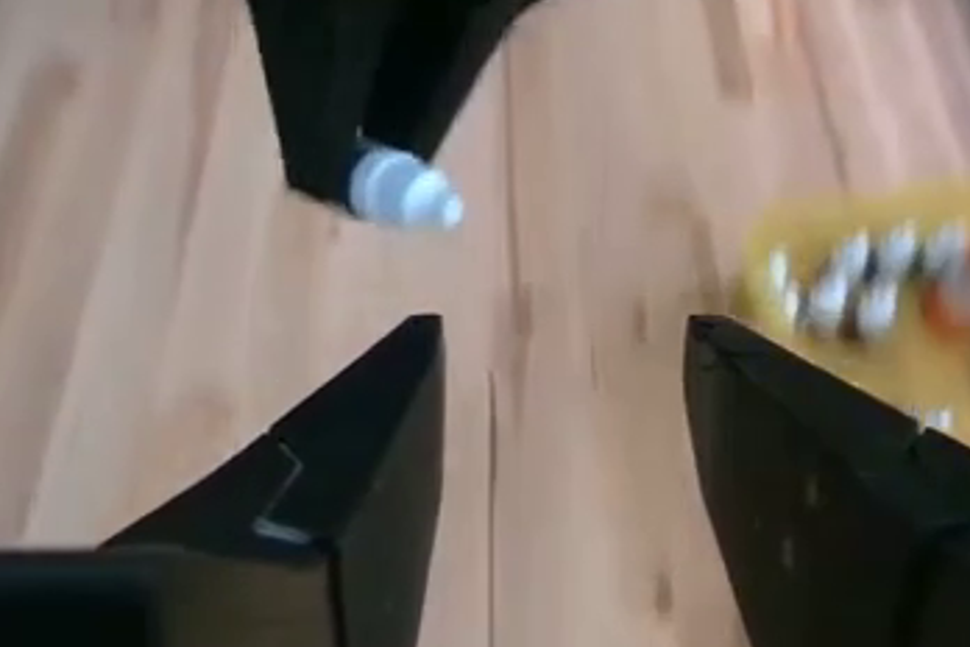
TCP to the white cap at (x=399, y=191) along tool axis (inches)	3.9
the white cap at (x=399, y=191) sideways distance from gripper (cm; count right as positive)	-3.2
